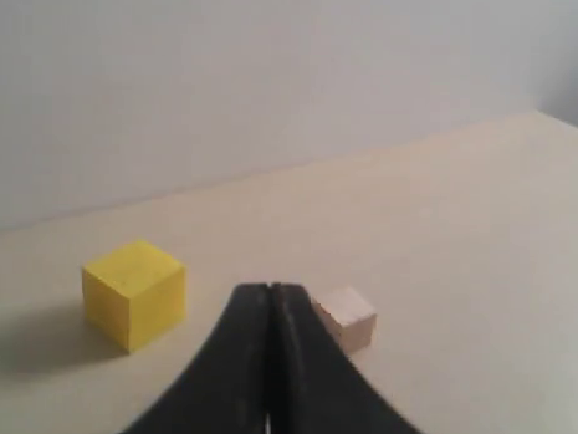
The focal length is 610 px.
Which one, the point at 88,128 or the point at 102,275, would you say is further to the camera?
the point at 88,128

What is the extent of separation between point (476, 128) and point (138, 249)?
0.637 m

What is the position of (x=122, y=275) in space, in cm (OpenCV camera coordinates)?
(-13.3, 4.6, 49.1)

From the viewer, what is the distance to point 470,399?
501mm

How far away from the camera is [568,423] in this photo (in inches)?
19.33

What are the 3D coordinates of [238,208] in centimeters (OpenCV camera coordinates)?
(-5.9, -1.0, 70.9)

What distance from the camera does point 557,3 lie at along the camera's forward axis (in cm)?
94.1

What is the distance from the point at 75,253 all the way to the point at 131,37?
22.2cm

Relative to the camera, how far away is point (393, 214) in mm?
725

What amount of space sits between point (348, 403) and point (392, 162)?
2.577 feet

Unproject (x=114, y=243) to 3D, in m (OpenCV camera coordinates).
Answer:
(-0.179, 0.027, 0.630)

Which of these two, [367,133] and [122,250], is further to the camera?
[367,133]

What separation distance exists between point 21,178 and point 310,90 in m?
0.352

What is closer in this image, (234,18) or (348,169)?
(234,18)

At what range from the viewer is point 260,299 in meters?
0.109

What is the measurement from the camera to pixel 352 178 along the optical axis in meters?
0.794

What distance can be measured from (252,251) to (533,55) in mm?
619

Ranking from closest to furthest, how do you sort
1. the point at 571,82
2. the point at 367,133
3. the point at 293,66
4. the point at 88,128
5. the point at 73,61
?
1. the point at 73,61
2. the point at 88,128
3. the point at 293,66
4. the point at 367,133
5. the point at 571,82

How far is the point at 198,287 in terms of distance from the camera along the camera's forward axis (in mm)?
584

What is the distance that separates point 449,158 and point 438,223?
7.24 inches

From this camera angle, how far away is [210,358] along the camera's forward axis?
0.089 m

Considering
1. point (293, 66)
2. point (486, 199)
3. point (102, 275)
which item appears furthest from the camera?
point (486, 199)

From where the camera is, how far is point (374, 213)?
2.377ft
